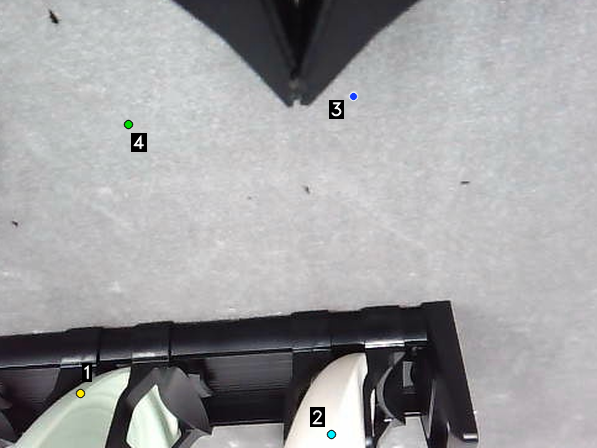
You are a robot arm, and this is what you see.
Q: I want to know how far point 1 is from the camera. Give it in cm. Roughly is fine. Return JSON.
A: {"answer_cm": 31}
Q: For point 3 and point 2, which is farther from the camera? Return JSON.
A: {"answer": "point 2"}
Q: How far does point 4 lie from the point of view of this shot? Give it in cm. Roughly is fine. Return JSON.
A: {"answer_cm": 23}
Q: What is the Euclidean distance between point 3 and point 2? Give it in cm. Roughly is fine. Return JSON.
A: {"answer_cm": 15}
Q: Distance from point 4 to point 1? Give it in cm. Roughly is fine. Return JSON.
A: {"answer_cm": 16}
